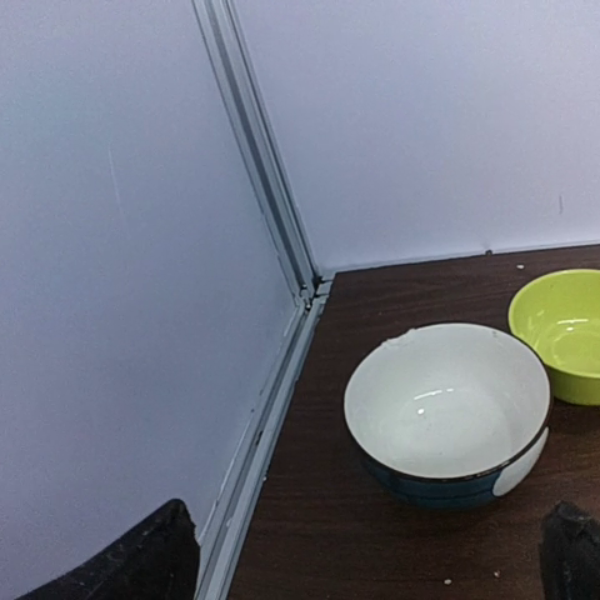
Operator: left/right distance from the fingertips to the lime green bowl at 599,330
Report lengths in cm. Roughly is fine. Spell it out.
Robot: Right: eighteen centimetres.
